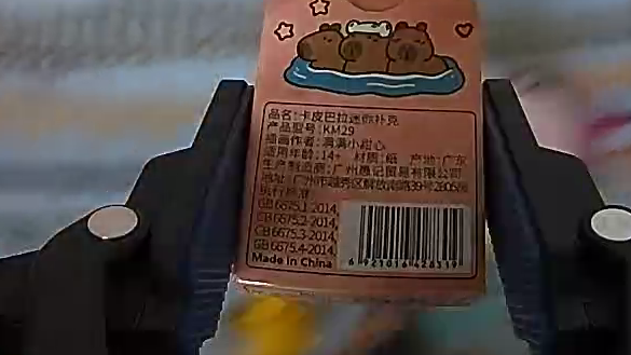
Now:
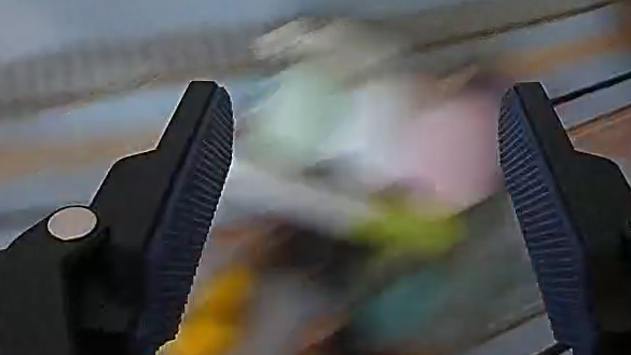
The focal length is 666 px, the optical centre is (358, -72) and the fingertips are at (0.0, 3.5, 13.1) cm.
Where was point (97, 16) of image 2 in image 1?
out of view
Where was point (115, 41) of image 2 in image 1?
[166, 4]
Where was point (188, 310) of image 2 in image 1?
[226, 308]
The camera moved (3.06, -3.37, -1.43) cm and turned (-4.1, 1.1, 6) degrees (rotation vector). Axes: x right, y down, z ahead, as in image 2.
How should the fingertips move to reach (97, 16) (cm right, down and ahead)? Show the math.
Same point in image 1: out of view, so can't triangulate
Estimated depth ≈ 32.1 cm
Right of the camera ≈ -13.4 cm
Down from the camera ≈ 4.5 cm
Offset = (right, down, depth) - fingertips = (-13.4, 4.5, 32.1) - (0.0, 3.5, 13.1) = (-13.4, 1.0, 19.0) cm
If I closed now, would that point be between the fingertips? no
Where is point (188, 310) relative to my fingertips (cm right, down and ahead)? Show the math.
Same point in image 1: (226, 308)
Lens distortion: too large to triangulate
Estimated depth ≈ 23.0 cm
Right of the camera ≈ -6.9 cm
Down from the camera ≈ 15.4 cm
Offset = (right, down, depth) - fingertips = (-6.9, 15.4, 23.0) - (0.0, 3.5, 13.1) = (-6.9, 11.9, 9.9) cm
If I closed now, would that point be between the fingertips? no
